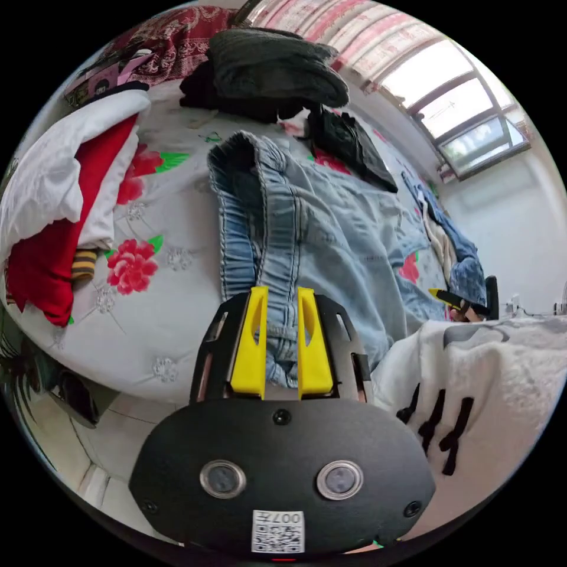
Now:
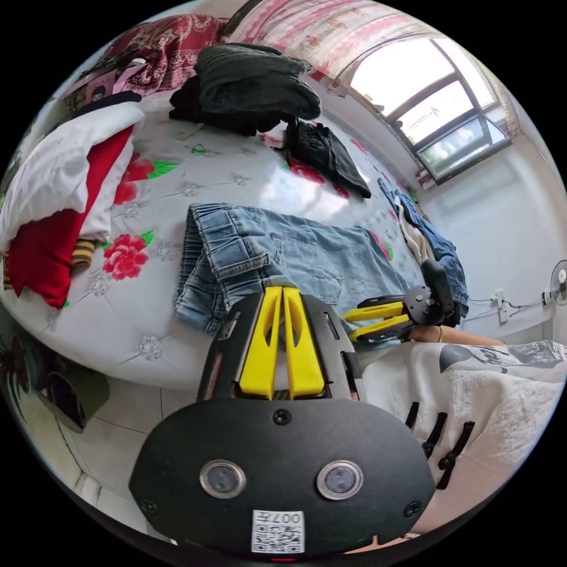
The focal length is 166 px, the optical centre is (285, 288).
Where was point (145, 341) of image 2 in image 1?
[159, 363]
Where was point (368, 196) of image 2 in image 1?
[395, 191]
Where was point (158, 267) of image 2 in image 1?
[170, 278]
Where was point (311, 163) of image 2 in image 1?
[337, 154]
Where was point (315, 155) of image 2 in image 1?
[342, 146]
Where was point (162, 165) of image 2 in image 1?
[172, 156]
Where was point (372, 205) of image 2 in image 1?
[397, 200]
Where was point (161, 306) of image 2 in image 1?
[175, 324]
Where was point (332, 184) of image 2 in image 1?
[358, 178]
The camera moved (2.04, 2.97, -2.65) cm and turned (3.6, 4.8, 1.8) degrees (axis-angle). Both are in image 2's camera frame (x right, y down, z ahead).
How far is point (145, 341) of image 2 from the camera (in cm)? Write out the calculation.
Same point in image 1: (159, 363)
Lens distortion: too large to triangulate
Estimated depth ≈ 14.4 cm
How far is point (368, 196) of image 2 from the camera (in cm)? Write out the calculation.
Same point in image 1: (395, 191)
Lens distortion: too large to triangulate
Estimated depth ≈ 52.4 cm
